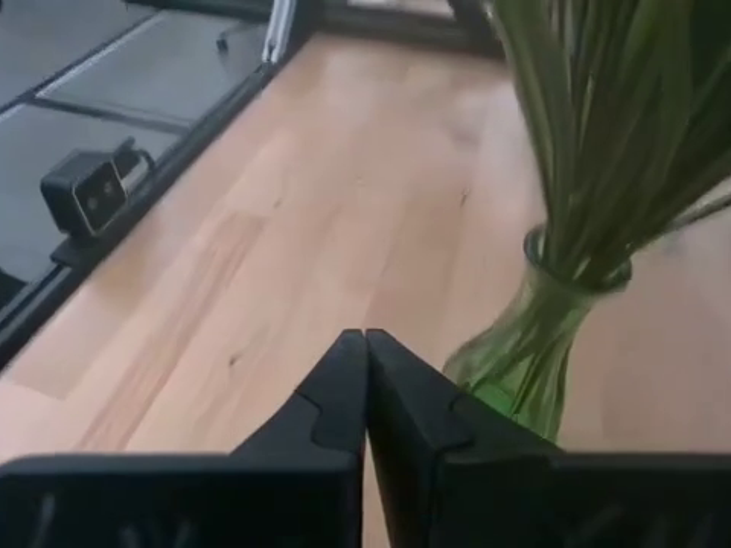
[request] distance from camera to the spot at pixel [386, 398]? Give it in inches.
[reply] I'd say 3.3 inches.
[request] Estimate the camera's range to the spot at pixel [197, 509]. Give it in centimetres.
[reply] Roughly 3.2 centimetres from the viewpoint.
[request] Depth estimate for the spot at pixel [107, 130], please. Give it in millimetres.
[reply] Somewhere near 1895 millimetres.
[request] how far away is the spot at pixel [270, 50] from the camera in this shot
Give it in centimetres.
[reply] Close to 55.7 centimetres.
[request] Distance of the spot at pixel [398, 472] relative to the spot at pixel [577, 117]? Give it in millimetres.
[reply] Approximately 102 millimetres.
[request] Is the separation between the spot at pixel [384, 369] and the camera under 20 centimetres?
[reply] Yes
